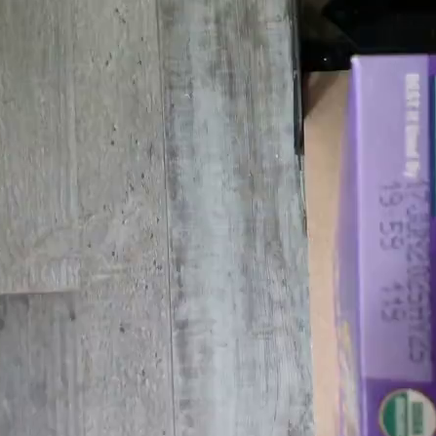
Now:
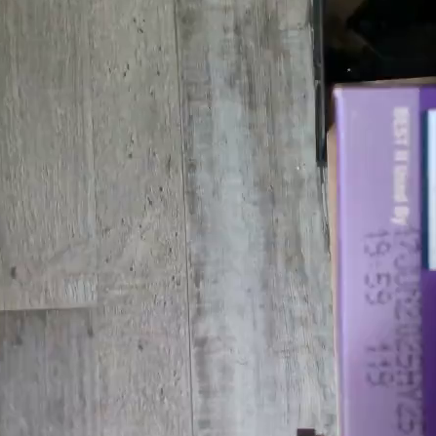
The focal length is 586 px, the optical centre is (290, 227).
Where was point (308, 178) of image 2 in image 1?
[287, 165]
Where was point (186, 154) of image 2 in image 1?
[168, 142]
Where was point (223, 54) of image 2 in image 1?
[204, 44]
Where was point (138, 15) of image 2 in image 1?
[121, 5]
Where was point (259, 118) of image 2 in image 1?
[239, 107]
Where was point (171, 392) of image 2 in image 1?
[152, 373]
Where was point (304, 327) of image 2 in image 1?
[283, 309]
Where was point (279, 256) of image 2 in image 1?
[258, 241]
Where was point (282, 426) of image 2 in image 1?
[261, 405]
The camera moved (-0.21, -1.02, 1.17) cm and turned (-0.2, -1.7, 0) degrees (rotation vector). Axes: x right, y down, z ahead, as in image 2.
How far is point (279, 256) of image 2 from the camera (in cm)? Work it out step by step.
Same point in image 1: (258, 241)
Lens distortion: small
Corrected for the turn = (258, 241) rotated by (0.2, 1.7, 0) degrees = (275, 239)
Parallax in y = 239 − 256 = -17 px
Pixels from centre = 239 − 227 = 12 px
Depth = (focal length × move down − pixels from centre × move ahead) / parallax = (586 × (-1.02) − 12 × 1.17) / (-17) = (-597.72 − 14.04) / (-17) = -611.76 / (-17) = 36.0 cm
